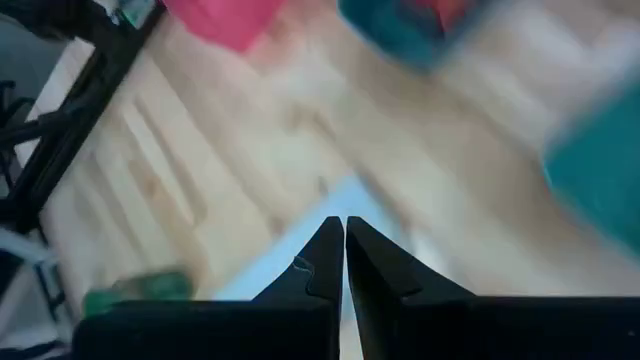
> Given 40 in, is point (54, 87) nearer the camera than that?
yes
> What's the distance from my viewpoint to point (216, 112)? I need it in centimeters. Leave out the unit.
41.1
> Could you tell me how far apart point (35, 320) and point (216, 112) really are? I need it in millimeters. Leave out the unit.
465
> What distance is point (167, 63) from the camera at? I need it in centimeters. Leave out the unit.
46.6
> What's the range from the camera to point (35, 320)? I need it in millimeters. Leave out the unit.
520
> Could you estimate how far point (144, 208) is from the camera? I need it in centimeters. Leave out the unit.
45.6
